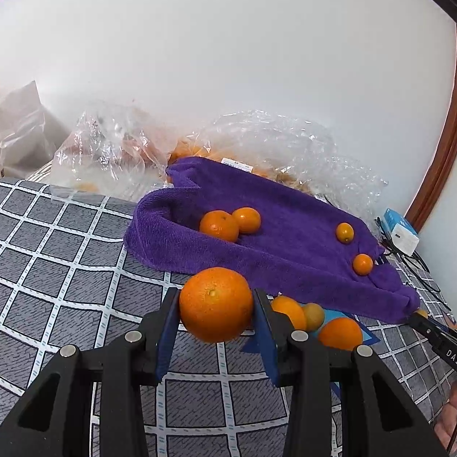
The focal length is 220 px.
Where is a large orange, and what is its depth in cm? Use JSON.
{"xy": [216, 303], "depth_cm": 10.0}
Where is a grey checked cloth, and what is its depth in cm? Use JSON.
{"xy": [40, 272], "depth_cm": 14.2}
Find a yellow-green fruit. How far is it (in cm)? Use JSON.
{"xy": [313, 311], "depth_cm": 17.3}
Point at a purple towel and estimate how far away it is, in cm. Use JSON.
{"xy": [296, 270], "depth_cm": 19.0}
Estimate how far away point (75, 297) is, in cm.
14.1
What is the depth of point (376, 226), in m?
0.467
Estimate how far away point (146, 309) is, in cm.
15.6
